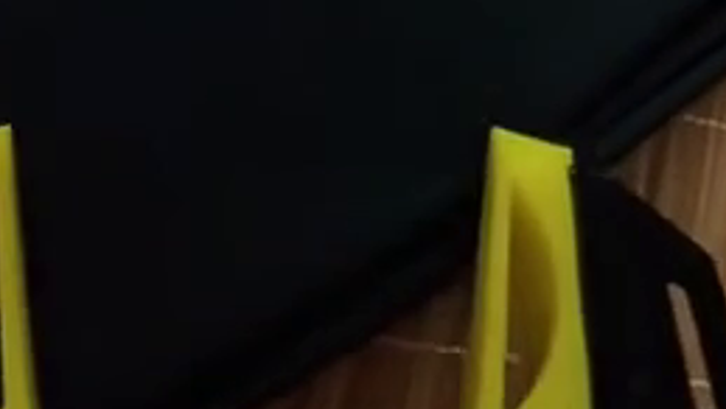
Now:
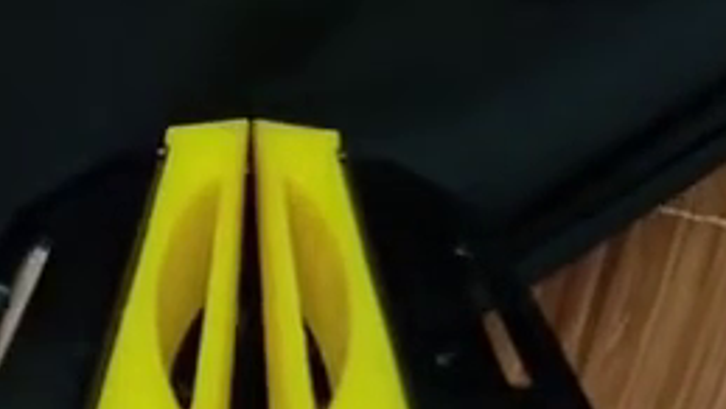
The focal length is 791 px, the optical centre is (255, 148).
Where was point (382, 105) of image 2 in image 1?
[445, 12]
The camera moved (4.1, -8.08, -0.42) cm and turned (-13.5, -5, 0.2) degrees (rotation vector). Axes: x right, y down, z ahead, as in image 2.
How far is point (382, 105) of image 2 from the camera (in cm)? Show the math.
Match in image 1: (445, 12)
Lens distortion: small
With the camera's turn undone = (445, 12) rotated by (13.5, 5, -0.2) degrees = (536, -200)
Parallax in y = -200 - 105 = -305 px
Pixels from centre = -200 - 148 = -348 px
Depth = (focal length · move down - pixels from centre · move ahead) / parallax = (791 · (-8.08) - (-348) · (-0.42)) / (-305) = (-6391.28 - 146.16) / (-305) = -6537.44 / (-305) = 21.4 cm
